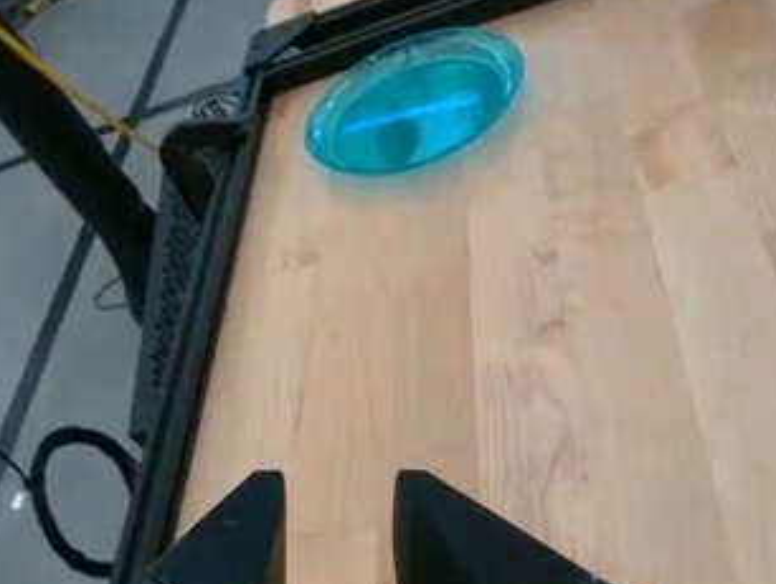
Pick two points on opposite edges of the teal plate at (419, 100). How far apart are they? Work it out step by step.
Actual size ≈ 15.6 cm
Opposite edges: (312, 154), (518, 50)
Apparent size = √((518 − 312)² + (154 − 50)²) = 231 px
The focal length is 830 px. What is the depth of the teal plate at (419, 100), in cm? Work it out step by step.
Distance from the camera = focal length × actual size ÷ apparent size = 830 × 15.6 ÷ 231 = 56.1 cm
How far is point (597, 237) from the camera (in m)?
0.436
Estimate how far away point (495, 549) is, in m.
0.081
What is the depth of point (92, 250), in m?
2.532
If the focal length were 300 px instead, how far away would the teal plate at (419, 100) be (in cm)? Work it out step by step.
Distance from the camera = focal length × actual size ÷ apparent size = 300 × 15.6 ÷ 231 = 20.3 cm
